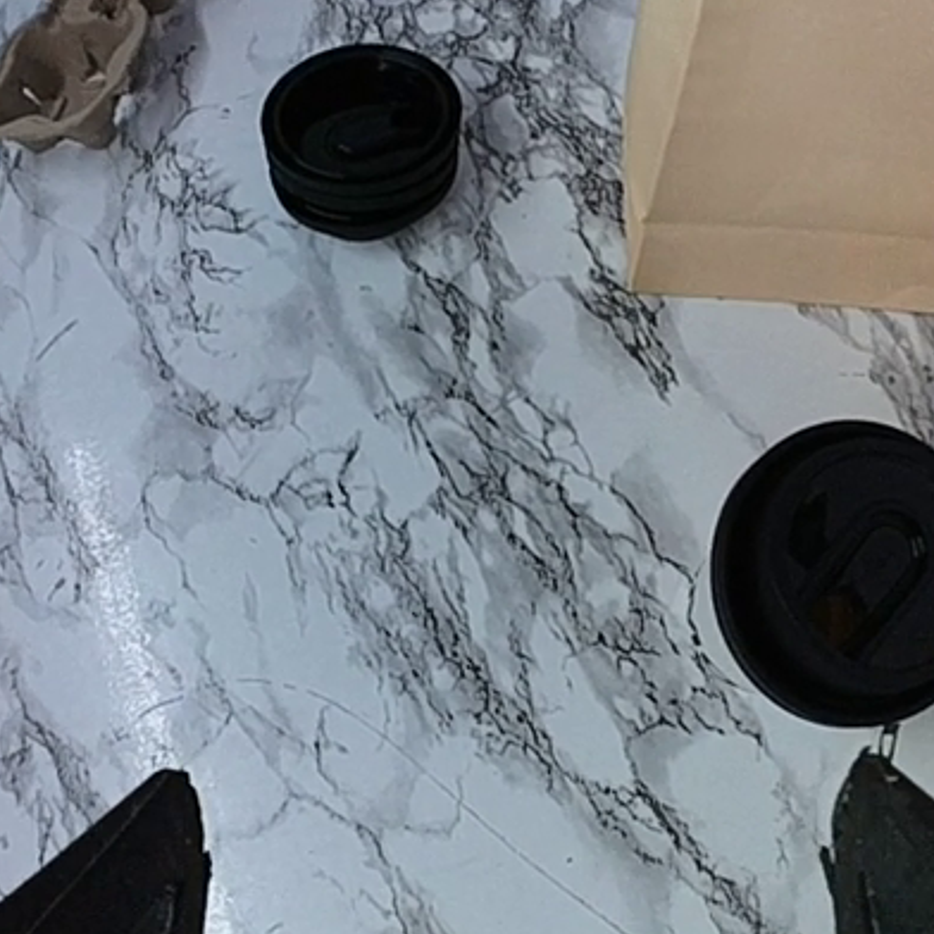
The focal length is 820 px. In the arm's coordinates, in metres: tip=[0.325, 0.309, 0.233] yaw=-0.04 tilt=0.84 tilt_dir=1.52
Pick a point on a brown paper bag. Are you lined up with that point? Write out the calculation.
Brown paper bag: at (925, 60)
Spot straight below the gripper: (509, 755)
Gap right in the picture ≈ 0.131 m
Gap up in the picture ≈ 0.193 m
Picture right, in the arm's axes = (cos(yaw), sin(yaw)) = (cos(-0.04), sin(-0.04)) = (0.999, -0.040)
Picture up, in the arm's axes = (-sin(yaw), cos(yaw)) = (0.040, 0.999)
Move = gap right × picture right + gap up × picture up = 0.131 × (0.999, -0.040) + 0.193 × (0.040, 0.999) = (0.139, 0.188) m
Goal = tip + move = (0.325, 0.309) + (0.139, 0.188) = (0.464, 0.497) m
Length of the move = √(0.139² + 0.188²) = 0.234 m
Lined up (within 0.02 m)? 0.234 ≥ 0.02, so no
